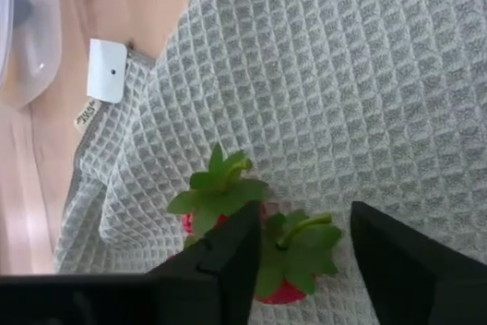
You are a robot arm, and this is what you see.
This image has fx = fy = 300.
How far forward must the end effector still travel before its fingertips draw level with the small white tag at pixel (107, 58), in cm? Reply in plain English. The axial distance from the jaws to the small white tag at pixel (107, 58) is 9.1 cm.
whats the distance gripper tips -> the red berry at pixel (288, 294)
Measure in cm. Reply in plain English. Measured from the fingertips, the red berry at pixel (288, 294) is 2.9 cm away.
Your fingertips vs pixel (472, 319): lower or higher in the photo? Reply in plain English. The fingertips are higher in the photo.
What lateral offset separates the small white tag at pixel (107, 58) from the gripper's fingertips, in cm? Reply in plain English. To line the gripper up with the small white tag at pixel (107, 58), it needs to move 11.3 cm left.
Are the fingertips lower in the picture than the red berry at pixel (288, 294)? No.
